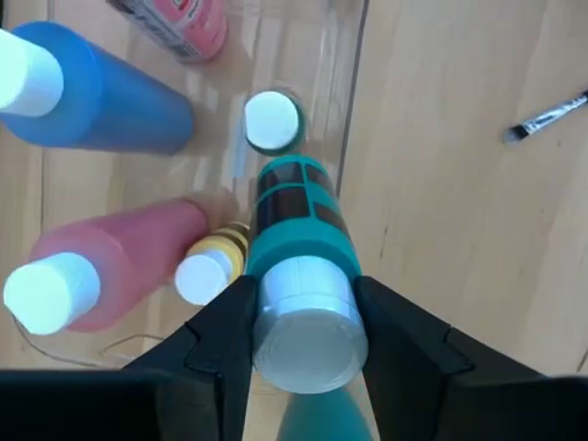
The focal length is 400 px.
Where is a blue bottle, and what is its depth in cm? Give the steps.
Position in the image: (67, 96)
Endpoints: (42, 144), (98, 48)
Size in pixels = √((98 − 42)² + (144 − 48)²) = 111 px
Physical size ≈ 4.5 cm
Distance from the camera = focal length × physical size ÷ size in pixels = 400 × 4.5 ÷ 111 = 16.2 cm
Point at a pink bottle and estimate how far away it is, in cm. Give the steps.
Position in the image: (105, 257)
Endpoints: (110, 216), (133, 308)
Size in pixels = √((133 − 110)² + (308 − 216)²) = 95 px
Physical size ≈ 4.3 cm
Distance from the camera = focal length × physical size ÷ size in pixels = 400 × 4.3 ÷ 95 = 18.1 cm
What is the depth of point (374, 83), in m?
0.28
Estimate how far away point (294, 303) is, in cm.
8.5
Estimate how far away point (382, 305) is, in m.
0.08
